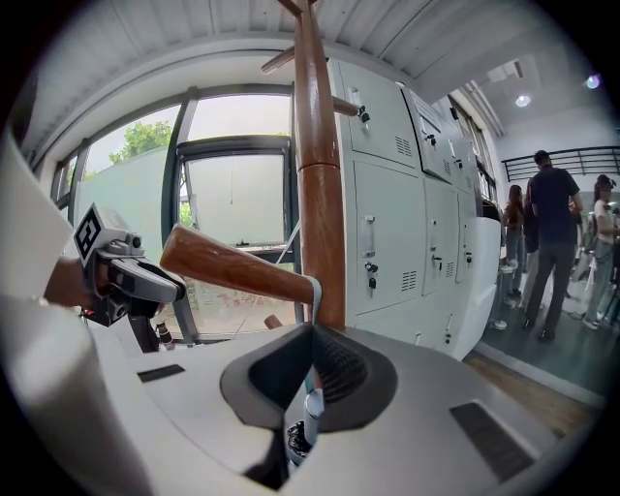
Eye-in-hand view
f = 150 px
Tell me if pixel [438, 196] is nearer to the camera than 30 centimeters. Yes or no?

No

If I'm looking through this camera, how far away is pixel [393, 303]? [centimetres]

42.2 centimeters

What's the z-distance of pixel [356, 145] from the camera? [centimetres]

34.6 centimeters

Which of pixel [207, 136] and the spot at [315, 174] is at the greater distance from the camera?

Pixel [207, 136]

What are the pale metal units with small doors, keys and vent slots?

They are lockers.

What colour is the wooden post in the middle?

The wooden post is brown.

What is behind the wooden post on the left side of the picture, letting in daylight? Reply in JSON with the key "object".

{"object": "window"}

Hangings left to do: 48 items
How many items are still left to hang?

There are 48 items left to hang.

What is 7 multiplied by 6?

7 multiplied by 6 is 42.

